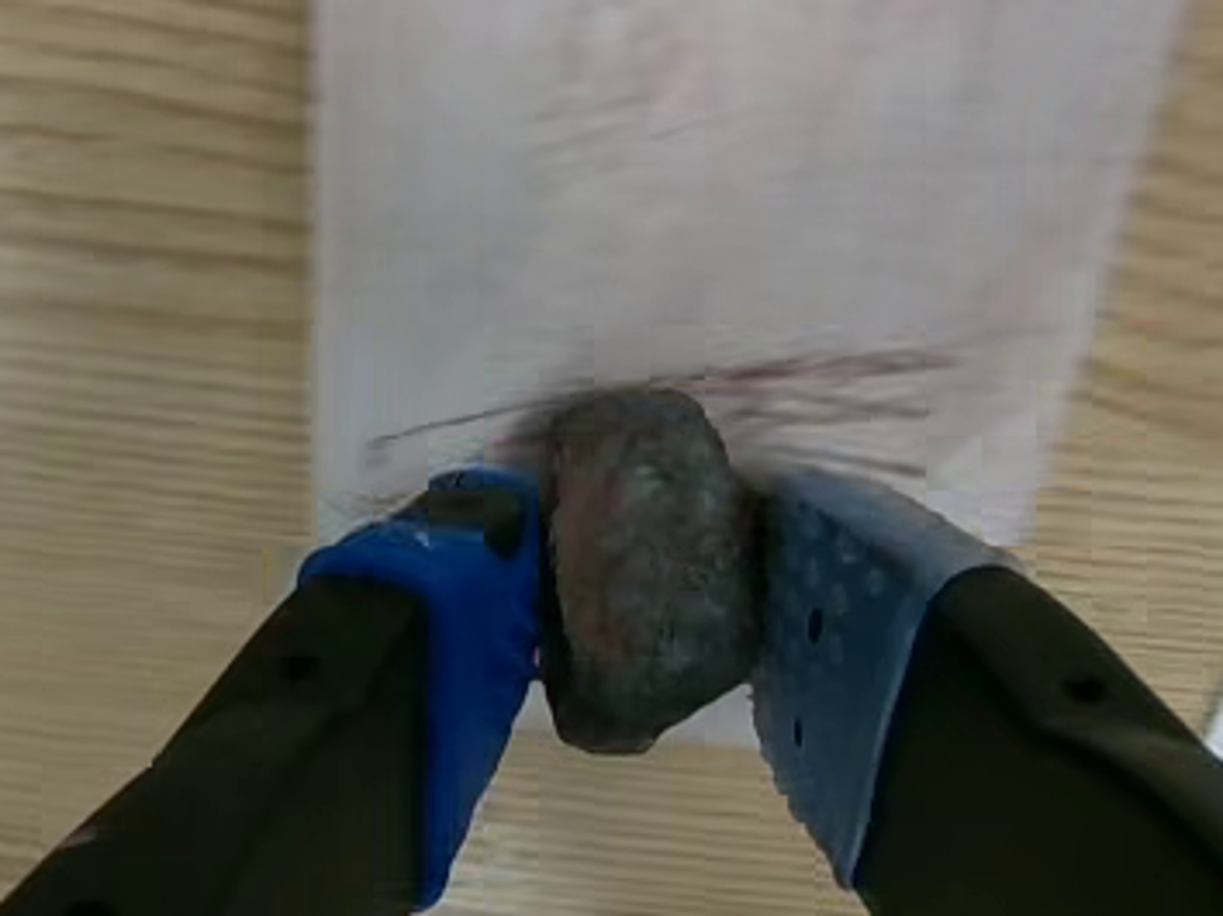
* **required jaw opening for the grey-brown mineral at (644, 551):** 2.0 centimeters
* **range to the white streak plate at (758, 112):** 9.8 centimeters
* **the grey-brown mineral at (644, 551) camera distance:** 12.8 centimeters
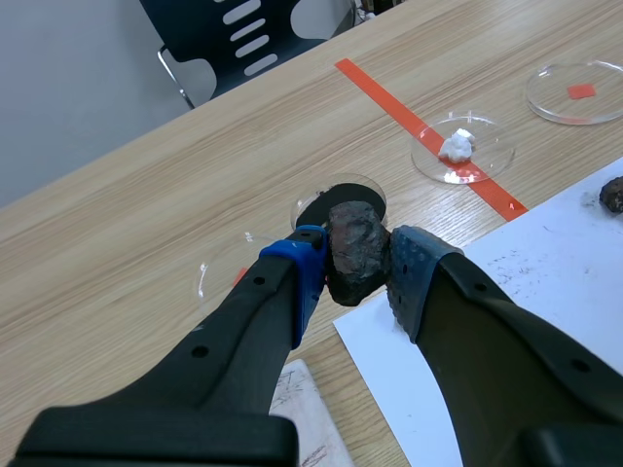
* **required jaw opening for the dark mineral at (353, 255):** 2.1 centimeters
* **range to the dark mineral at (353, 255):** 12.1 centimeters
